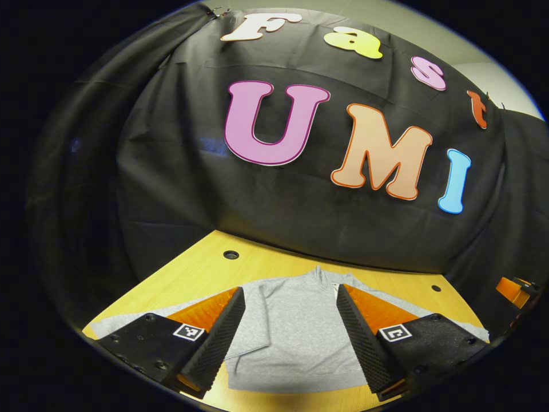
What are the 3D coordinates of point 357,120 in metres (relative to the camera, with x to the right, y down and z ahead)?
(0.233, -0.287, 0.442)

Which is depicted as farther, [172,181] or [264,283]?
[172,181]

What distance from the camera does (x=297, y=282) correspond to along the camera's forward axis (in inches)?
17.98

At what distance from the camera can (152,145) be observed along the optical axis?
1.658 ft

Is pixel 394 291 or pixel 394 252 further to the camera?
pixel 394 252

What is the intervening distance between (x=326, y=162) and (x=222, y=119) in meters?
0.360

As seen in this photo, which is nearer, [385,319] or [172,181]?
[385,319]

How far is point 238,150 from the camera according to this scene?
21.12 inches

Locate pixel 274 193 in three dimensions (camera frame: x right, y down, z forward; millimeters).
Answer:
(-1, -45, 564)

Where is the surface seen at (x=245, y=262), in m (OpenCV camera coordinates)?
(-0.089, 0.188, 0.516)

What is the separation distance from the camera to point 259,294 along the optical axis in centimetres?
38.6

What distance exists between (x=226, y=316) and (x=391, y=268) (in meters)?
0.708

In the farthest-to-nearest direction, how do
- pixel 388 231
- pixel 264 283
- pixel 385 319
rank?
pixel 388 231, pixel 264 283, pixel 385 319

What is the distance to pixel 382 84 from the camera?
377 millimetres

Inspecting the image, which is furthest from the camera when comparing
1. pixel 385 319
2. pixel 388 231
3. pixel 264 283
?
pixel 388 231

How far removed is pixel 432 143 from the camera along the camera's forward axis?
415mm

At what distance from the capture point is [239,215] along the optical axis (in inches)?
24.20

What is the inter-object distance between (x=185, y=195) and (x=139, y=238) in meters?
0.287

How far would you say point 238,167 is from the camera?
557mm

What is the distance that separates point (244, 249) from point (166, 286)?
0.294 m

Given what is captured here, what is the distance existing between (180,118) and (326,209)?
600 mm

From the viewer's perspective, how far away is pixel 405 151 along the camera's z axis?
1.461 ft

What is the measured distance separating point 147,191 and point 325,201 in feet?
2.017
